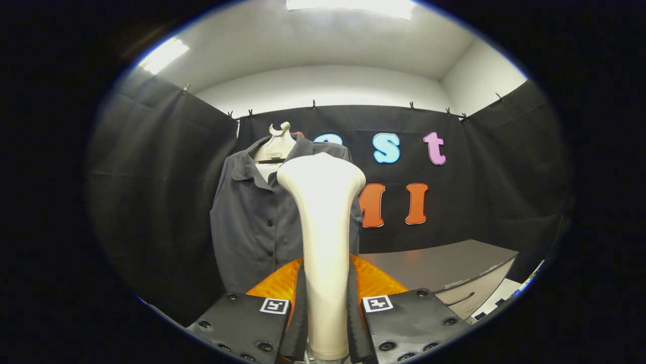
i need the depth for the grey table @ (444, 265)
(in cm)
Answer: 37.6 centimetres.
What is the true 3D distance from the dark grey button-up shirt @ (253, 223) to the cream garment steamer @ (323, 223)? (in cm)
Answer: 37.9 centimetres.
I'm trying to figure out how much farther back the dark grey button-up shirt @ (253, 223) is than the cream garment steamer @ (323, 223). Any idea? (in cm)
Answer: 30.5 centimetres.
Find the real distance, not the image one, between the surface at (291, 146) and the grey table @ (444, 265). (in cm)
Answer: 66.3 centimetres.
